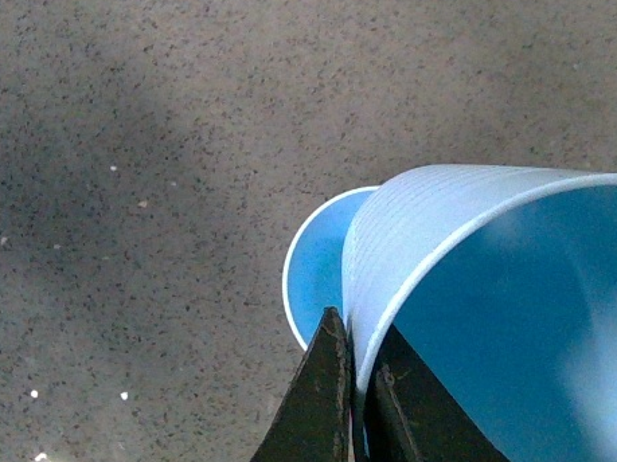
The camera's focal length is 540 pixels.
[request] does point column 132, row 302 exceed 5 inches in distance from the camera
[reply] yep
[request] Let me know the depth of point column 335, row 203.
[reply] about 8.1 inches
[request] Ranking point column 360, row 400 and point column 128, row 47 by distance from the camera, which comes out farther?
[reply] point column 128, row 47
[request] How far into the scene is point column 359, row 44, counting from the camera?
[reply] about 11.7 inches
